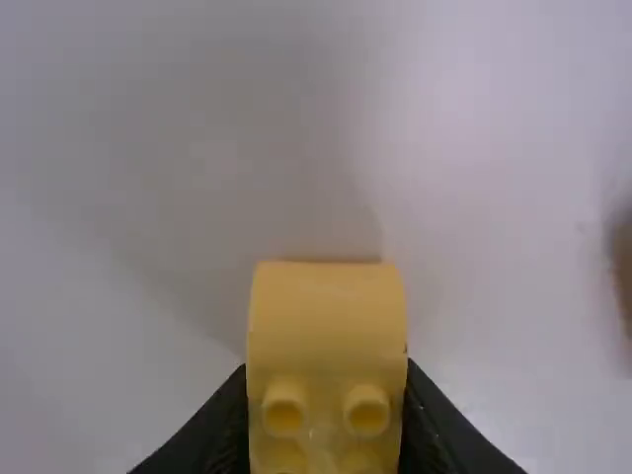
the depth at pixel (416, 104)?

It's roughly 8 cm from the lens.

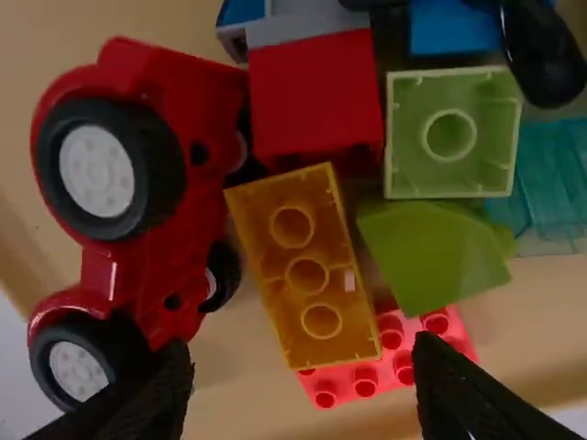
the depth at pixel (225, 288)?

It's roughly 12 cm from the lens.

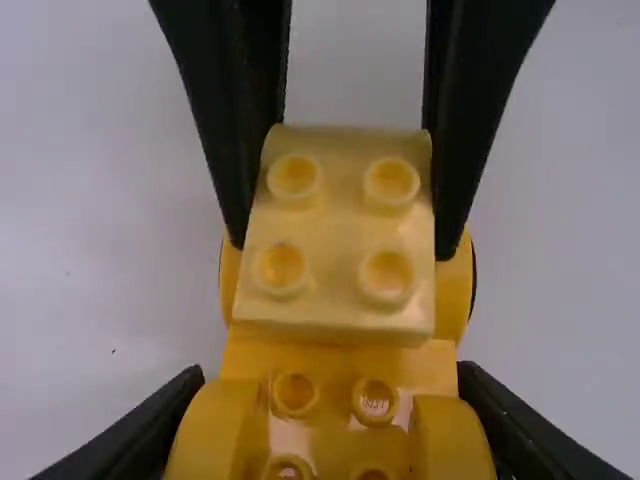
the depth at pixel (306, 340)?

It's roughly 8 cm from the lens.

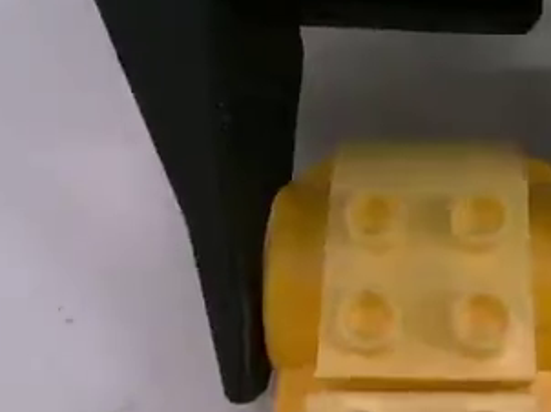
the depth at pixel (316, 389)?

It's roughly 11 cm from the lens.

